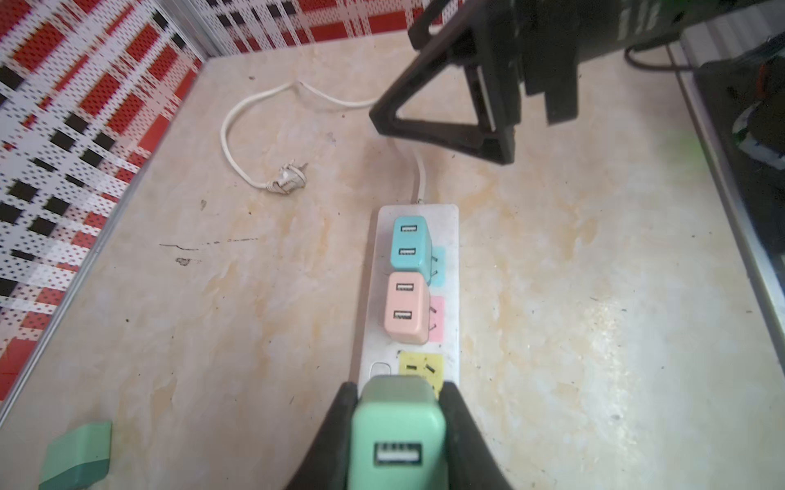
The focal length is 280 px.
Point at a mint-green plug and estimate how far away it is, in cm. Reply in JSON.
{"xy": [399, 428], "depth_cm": 7.1}
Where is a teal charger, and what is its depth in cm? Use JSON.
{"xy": [410, 244], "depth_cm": 20.1}
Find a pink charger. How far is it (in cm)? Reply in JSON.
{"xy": [406, 307], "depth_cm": 18.4}
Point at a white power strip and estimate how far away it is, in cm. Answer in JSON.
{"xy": [451, 254], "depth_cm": 24.1}
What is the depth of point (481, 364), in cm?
22.9
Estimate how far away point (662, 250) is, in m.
0.235
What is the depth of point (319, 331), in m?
0.268
